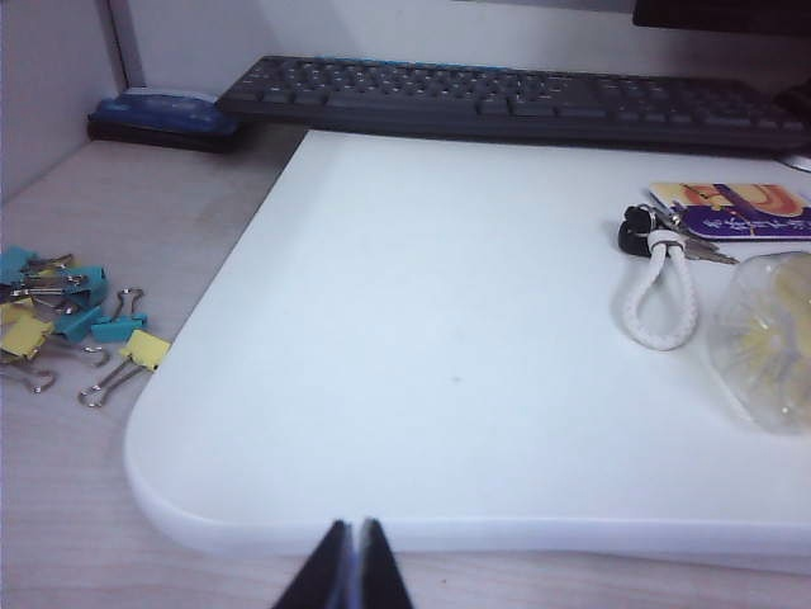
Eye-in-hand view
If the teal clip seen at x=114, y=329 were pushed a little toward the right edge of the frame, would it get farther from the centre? no
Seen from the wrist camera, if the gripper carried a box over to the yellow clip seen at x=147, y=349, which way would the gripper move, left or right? left
